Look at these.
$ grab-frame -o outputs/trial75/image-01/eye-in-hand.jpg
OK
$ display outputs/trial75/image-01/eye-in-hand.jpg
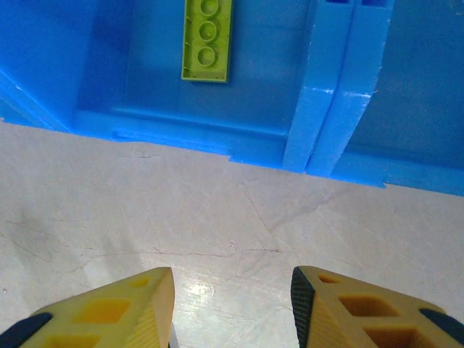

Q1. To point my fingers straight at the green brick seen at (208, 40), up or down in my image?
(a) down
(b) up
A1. (b)

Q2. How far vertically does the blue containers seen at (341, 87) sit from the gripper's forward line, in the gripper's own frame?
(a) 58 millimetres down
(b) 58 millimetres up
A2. (b)

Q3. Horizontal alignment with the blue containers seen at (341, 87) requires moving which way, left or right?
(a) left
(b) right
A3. (b)

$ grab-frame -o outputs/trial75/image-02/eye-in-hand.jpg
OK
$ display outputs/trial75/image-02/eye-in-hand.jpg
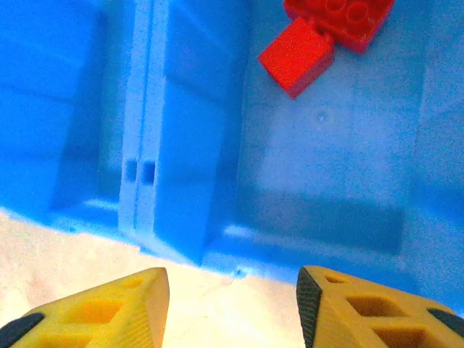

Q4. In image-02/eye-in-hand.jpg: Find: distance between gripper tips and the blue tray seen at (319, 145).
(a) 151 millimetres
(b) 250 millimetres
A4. (a)

